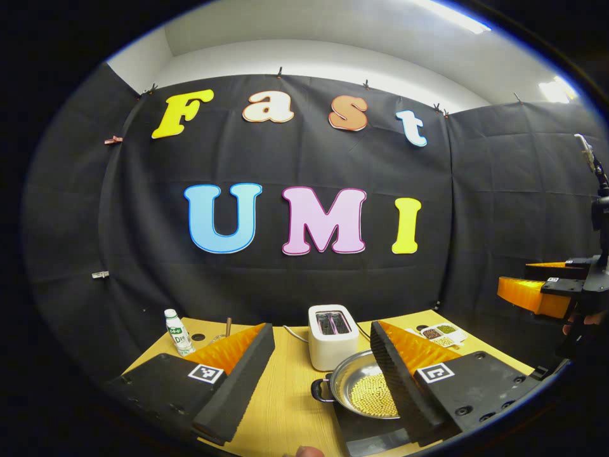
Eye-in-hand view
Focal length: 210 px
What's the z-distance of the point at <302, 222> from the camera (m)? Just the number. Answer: 0.837
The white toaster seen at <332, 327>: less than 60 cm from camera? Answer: Yep.
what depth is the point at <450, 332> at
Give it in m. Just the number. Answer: 0.485
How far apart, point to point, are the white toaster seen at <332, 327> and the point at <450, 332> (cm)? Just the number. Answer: 44.6
